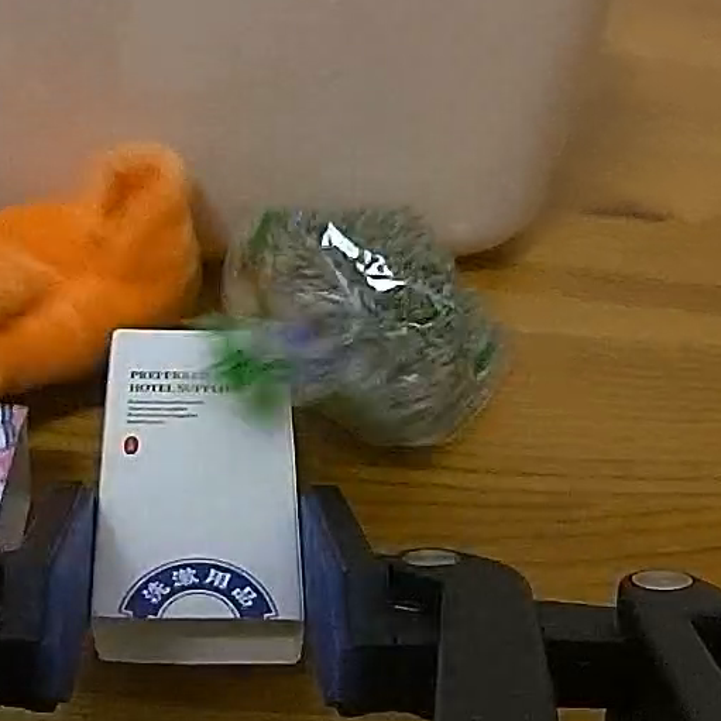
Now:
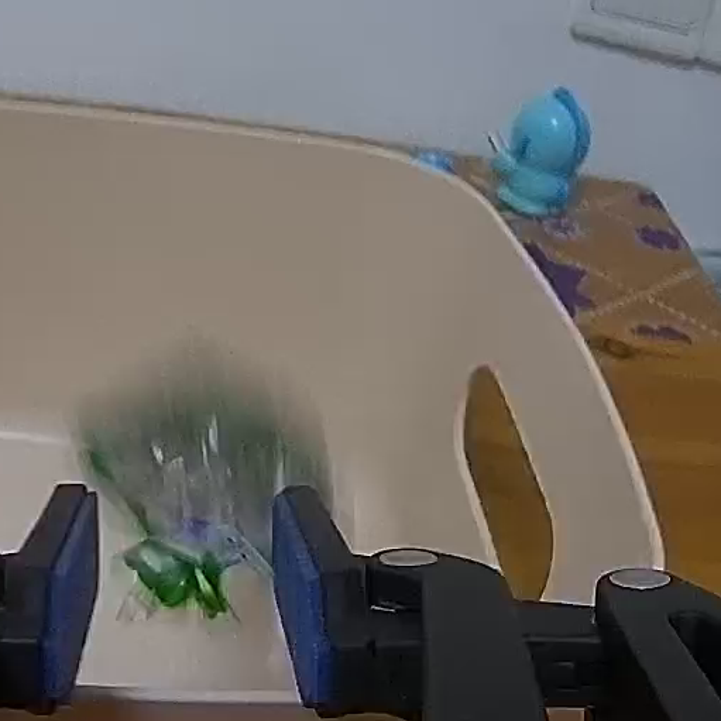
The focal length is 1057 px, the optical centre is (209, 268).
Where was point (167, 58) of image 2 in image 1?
out of view
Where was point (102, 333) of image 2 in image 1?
out of view
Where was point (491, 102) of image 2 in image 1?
out of view
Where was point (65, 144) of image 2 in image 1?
out of view
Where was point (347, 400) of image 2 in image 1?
out of view
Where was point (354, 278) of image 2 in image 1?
out of view
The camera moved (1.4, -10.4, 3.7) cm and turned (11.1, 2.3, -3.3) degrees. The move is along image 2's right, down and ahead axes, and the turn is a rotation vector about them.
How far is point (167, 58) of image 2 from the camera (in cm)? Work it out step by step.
Same point in image 1: out of view, so can't triangulate
Estimated depth ≈ 63.0 cm
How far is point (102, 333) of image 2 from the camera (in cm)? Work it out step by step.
Same point in image 1: out of view, so can't triangulate
Estimated depth ≈ 33.0 cm
